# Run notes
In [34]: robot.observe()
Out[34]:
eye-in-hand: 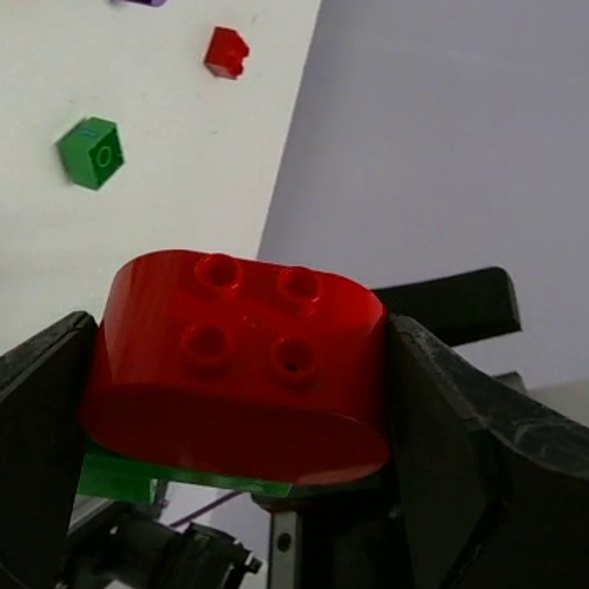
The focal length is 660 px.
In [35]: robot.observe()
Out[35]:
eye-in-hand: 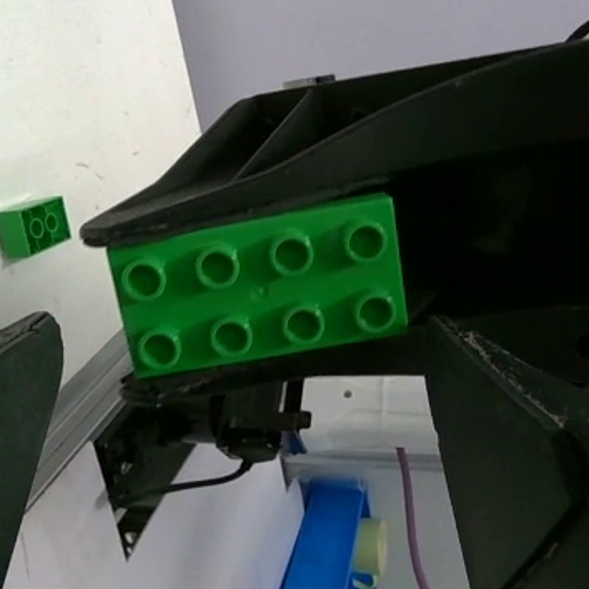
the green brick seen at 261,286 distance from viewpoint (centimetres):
14.3
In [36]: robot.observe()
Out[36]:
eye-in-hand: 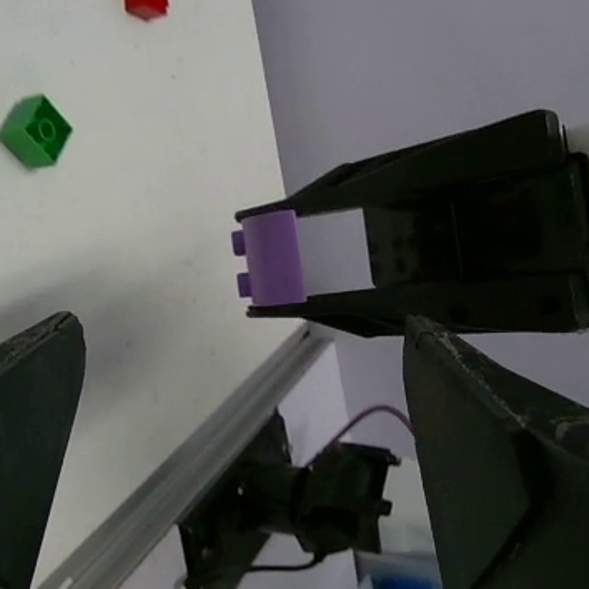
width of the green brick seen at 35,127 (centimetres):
3.9
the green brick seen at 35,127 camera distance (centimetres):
39.5
